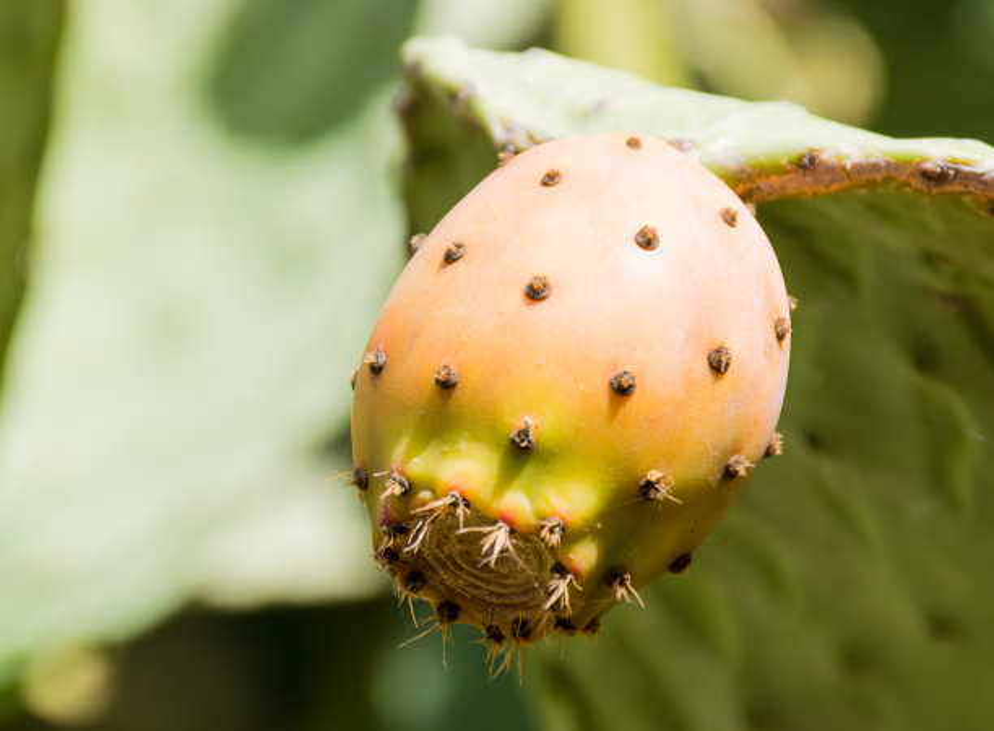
Query: How wide do my fingers need to spread to hold the cactus fruit seen at (567,387) in mm? A rough figure will do. Just the number.
Result: 48
